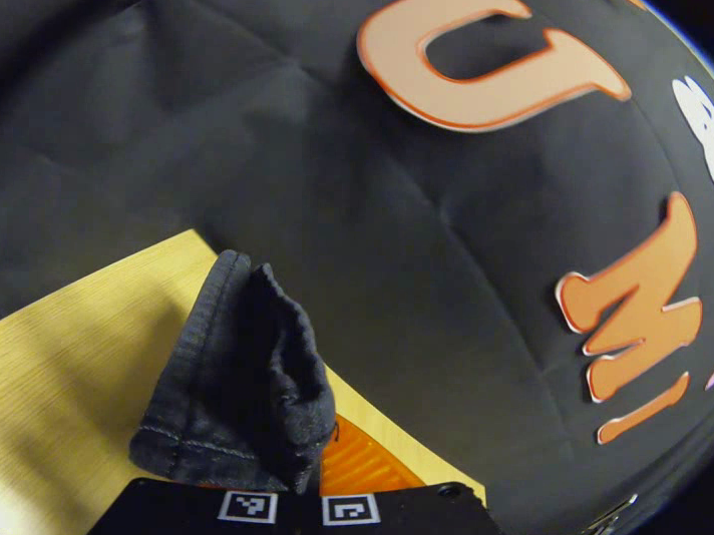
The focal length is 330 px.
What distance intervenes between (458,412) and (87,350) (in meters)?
0.647

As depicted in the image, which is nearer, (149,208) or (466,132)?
(466,132)

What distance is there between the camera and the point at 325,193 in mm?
474

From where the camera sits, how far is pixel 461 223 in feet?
1.387

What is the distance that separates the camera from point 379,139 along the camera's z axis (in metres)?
0.417

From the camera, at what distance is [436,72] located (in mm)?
341

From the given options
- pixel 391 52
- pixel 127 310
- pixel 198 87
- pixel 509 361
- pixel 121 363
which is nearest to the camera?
pixel 121 363

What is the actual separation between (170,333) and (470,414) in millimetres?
585

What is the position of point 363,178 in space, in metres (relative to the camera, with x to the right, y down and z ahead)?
(0.012, -0.144, 0.446)

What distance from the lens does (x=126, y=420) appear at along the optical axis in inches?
8.41

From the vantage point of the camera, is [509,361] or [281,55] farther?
[509,361]

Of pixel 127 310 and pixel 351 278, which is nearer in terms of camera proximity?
pixel 127 310

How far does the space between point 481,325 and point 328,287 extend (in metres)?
0.265

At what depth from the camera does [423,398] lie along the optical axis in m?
0.587

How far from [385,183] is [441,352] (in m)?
0.328

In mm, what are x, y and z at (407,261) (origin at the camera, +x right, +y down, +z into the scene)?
(76, -9, 474)

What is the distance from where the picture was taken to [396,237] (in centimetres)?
46.5

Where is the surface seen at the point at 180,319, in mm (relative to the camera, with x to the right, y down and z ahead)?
(-235, 80, 377)

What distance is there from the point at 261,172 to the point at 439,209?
0.287 meters

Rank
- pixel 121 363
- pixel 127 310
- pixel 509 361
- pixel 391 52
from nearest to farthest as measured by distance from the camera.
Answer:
pixel 121 363 < pixel 127 310 < pixel 391 52 < pixel 509 361

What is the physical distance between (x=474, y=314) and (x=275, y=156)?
41.9 centimetres

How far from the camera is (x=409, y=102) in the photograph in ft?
1.195

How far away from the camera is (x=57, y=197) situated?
0.386 meters
